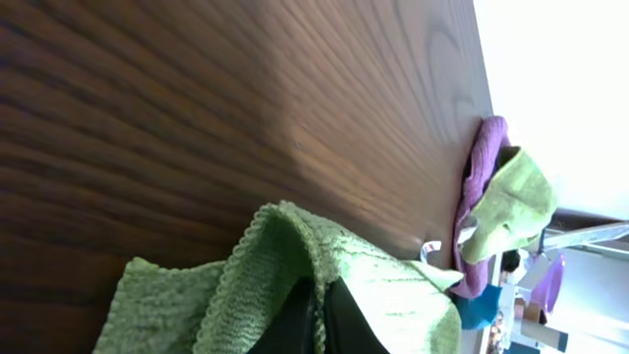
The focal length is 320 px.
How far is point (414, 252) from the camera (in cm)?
26.4
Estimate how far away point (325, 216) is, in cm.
14.3
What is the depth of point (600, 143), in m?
0.606
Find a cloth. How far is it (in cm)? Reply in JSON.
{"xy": [514, 209], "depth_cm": 38.5}
